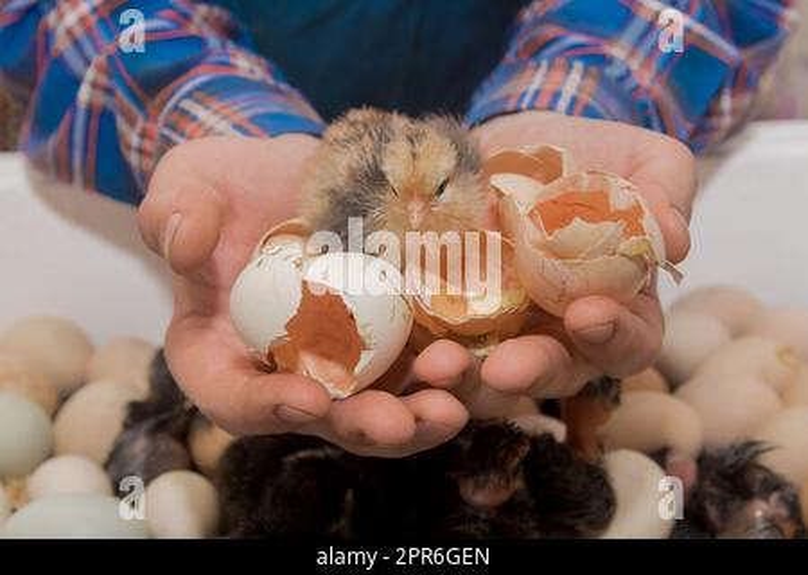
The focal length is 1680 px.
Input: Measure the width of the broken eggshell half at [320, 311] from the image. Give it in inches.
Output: 1.8
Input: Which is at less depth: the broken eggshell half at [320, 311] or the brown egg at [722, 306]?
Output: broken eggshell half
